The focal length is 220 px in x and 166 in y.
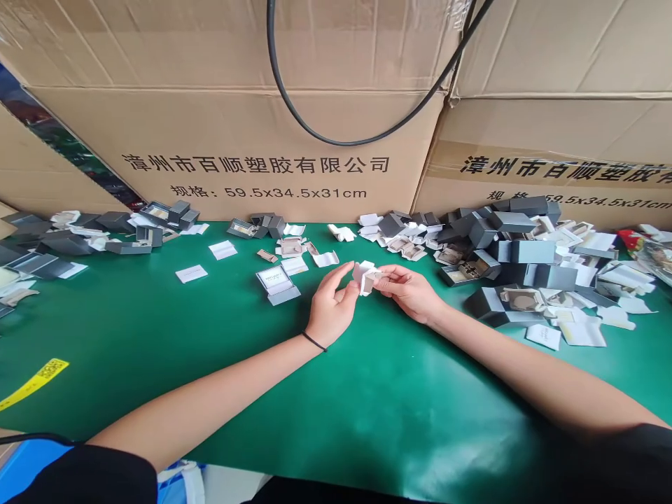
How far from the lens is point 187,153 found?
0.397m

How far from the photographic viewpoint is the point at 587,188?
367mm

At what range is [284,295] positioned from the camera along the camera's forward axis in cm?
34.5

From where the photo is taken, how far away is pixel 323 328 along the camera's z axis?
28.7cm

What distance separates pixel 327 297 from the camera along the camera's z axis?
308 millimetres

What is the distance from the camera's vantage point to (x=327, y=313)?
0.964 ft

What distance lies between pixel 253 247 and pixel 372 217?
0.879 ft

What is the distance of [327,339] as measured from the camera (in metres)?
0.287

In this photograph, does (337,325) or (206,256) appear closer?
(337,325)

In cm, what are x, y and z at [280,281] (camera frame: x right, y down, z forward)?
(-9.3, 6.8, 39.3)

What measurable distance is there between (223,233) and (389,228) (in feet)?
1.235

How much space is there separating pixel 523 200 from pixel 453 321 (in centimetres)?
30.9

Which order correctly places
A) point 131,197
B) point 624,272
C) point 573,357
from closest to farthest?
point 573,357 → point 624,272 → point 131,197

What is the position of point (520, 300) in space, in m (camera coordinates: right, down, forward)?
(0.269, 0.094, 0.304)

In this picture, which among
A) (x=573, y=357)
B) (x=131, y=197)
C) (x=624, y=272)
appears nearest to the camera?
(x=573, y=357)

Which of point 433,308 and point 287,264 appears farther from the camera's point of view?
point 287,264

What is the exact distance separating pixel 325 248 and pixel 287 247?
84 millimetres

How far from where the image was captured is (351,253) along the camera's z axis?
19.03 inches

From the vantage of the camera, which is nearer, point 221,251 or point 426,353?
point 426,353

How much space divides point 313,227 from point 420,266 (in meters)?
0.269

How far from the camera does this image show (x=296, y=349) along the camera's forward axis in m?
0.292

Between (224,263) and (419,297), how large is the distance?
374mm

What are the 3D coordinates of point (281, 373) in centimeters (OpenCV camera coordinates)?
(-6.6, 20.0, 28.1)
